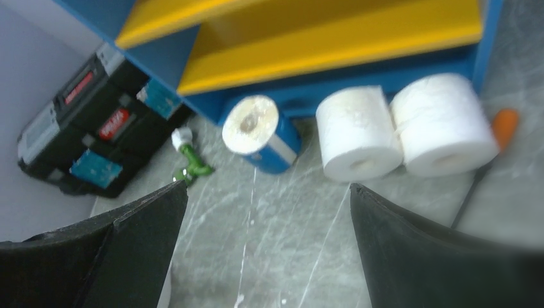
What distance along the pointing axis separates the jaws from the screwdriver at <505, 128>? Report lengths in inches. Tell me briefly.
The screwdriver at <505, 128>: 7.1 inches.
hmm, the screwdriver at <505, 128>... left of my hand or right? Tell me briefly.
My answer: right.
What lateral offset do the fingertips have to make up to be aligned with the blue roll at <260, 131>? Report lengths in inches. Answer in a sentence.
It comes to 0.9 inches to the left.
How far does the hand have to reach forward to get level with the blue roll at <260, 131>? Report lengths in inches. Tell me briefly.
Still 9.2 inches.
